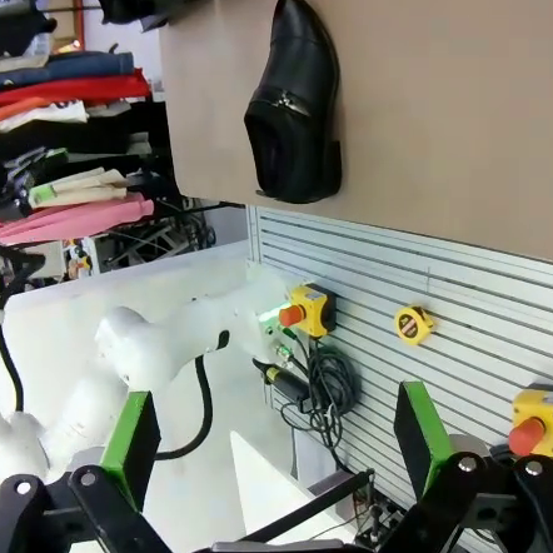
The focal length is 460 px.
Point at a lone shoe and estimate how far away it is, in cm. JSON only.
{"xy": [294, 96], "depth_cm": 50.7}
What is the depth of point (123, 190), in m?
1.819
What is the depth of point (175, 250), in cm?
353.4
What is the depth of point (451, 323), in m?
0.640
